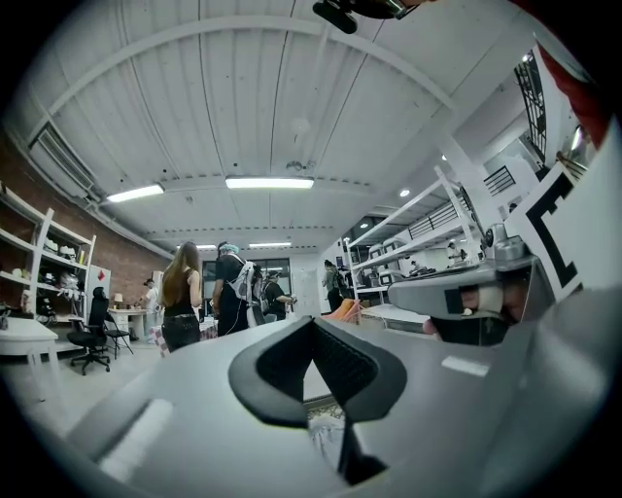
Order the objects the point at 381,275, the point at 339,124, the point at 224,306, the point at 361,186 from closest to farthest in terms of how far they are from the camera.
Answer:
the point at 224,306, the point at 339,124, the point at 381,275, the point at 361,186

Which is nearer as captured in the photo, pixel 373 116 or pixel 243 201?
pixel 373 116

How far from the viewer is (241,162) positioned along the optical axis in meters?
1.874

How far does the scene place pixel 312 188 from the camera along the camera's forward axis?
241.5 centimetres

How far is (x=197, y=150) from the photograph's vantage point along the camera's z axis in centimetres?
148.0

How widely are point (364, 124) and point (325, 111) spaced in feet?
1.844

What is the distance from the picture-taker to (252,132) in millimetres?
1474

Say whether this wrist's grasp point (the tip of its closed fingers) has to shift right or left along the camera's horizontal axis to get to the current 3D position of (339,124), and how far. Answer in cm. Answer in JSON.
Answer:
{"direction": "right", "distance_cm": 37.3}

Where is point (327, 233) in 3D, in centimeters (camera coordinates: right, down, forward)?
(59.4, -37.2, 479.7)

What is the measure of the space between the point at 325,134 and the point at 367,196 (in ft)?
5.789

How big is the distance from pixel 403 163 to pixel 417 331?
2894 mm

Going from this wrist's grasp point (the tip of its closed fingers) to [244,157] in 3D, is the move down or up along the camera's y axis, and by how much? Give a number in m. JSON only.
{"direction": "up", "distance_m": 1.308}

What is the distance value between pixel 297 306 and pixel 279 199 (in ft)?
12.923

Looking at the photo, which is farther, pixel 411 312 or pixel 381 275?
pixel 381 275

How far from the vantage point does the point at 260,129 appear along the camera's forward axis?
146.1cm

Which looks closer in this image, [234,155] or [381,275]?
[234,155]

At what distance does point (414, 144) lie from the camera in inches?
67.95

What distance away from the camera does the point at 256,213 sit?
324.3 centimetres

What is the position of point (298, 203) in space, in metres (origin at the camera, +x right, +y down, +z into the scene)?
(-0.225, -0.903, 3.105)

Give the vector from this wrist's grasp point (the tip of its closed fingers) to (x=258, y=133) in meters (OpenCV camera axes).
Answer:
(-0.643, -1.441, 1.391)

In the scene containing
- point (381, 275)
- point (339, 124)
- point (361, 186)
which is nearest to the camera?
point (339, 124)

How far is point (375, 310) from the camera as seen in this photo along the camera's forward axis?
2226 mm

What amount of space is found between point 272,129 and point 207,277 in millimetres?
5765

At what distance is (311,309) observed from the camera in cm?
517.1

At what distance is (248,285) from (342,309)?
186.0 centimetres

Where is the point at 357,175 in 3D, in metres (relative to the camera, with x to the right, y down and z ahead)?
(0.869, -1.261, 2.424)

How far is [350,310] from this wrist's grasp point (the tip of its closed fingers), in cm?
250.9
